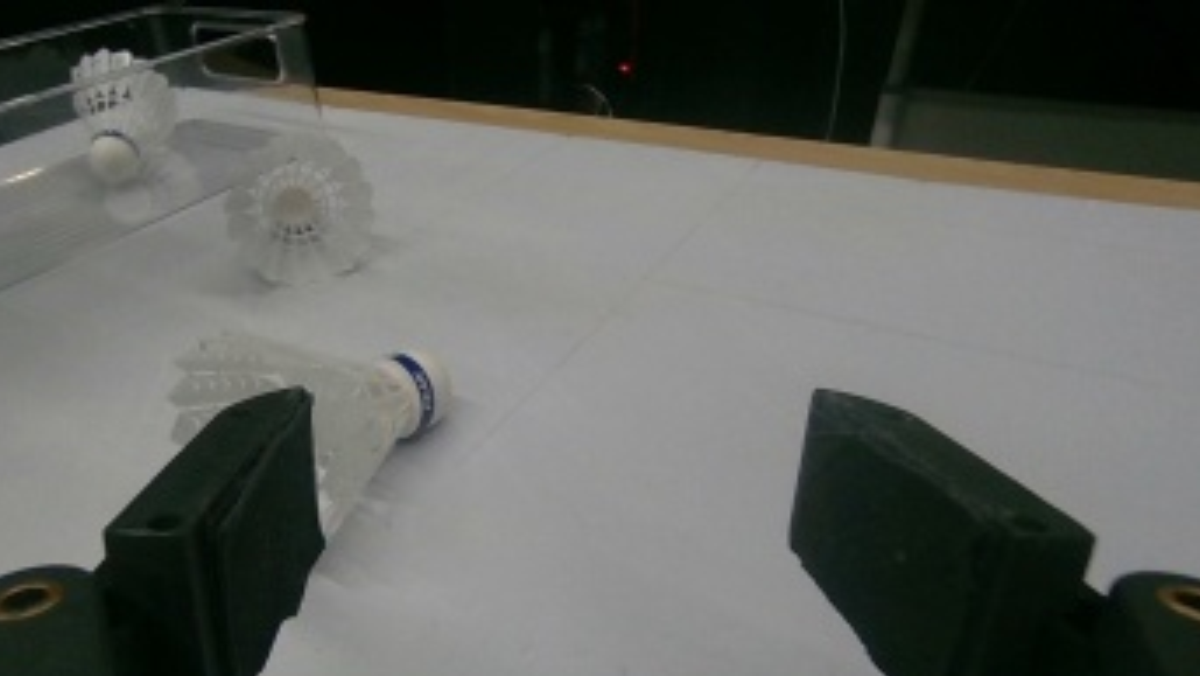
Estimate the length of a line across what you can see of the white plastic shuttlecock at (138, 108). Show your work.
True span ≈ 4.4 cm
Edge pixels: (85, 123), (173, 99)
Span in pixels = √((173 - 85)² + (123 - 99)²) = 91 px
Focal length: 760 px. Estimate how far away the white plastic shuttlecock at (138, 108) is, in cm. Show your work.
Depth = focal length × true span / span in pixels = 760 × 4.4 / 91 = 36.7 cm
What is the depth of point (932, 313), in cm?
28.0
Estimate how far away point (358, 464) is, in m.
0.199
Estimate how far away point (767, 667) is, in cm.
16.8
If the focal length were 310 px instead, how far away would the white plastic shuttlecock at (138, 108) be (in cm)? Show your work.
Depth = focal length × true span / span in pixels = 310 × 4.4 / 91 = 15.0 cm
